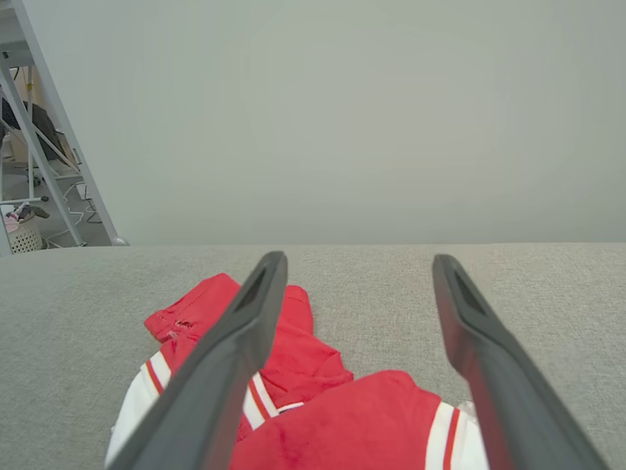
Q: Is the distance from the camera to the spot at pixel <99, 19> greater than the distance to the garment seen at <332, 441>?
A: yes
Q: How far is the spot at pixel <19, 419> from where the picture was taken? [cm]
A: 28.3
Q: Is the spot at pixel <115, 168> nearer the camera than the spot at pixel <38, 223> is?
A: yes
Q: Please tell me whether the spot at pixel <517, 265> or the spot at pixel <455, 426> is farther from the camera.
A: spot at pixel <517, 265>
